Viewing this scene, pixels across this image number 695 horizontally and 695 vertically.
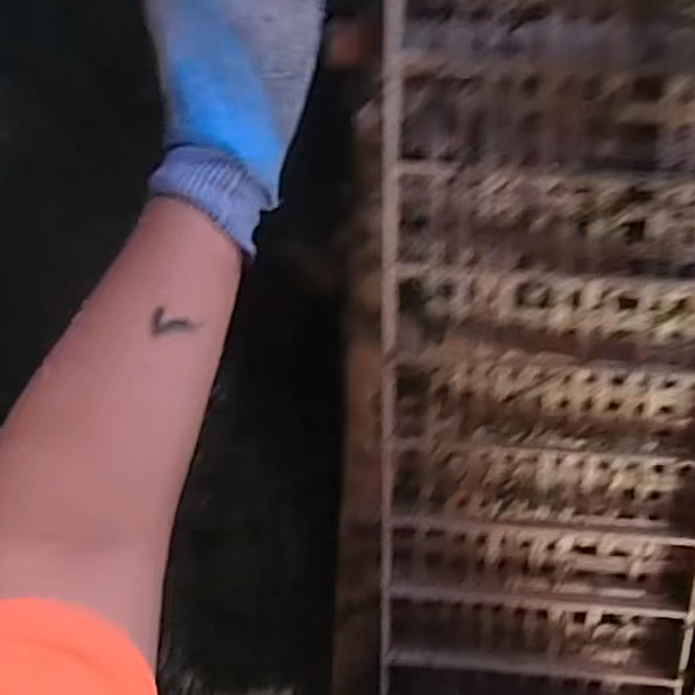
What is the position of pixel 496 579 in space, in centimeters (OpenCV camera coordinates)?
(11.6, 18.1, 48.7)

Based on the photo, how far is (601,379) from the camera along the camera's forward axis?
435 mm

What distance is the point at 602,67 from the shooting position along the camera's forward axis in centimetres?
39.5

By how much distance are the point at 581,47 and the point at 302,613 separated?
45.9 cm

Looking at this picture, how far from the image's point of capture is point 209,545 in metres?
0.538

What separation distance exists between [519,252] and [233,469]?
0.274 meters

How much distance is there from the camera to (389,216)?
1.408ft

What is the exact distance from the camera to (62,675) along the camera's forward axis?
0.735ft

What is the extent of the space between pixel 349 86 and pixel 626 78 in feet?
0.575

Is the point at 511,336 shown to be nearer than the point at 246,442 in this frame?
Yes

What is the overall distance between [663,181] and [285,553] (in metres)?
0.391

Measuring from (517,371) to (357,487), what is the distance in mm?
159

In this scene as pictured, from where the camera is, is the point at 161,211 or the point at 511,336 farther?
the point at 511,336

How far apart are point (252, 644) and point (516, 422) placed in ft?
0.984

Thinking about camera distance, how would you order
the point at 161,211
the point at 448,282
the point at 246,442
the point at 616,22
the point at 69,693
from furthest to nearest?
the point at 246,442 → the point at 448,282 → the point at 616,22 → the point at 161,211 → the point at 69,693

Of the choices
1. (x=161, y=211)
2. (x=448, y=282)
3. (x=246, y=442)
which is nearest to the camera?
(x=161, y=211)

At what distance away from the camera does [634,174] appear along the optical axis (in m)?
0.404

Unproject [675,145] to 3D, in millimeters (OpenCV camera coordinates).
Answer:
(202, -123, 395)

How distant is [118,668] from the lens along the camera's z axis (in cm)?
23.2

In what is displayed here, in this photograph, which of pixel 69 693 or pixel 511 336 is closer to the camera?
pixel 69 693

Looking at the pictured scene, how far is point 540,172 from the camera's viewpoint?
1.385 ft

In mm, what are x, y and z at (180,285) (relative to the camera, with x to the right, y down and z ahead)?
(-72, -25, 325)

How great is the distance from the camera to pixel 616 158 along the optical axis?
0.404 metres
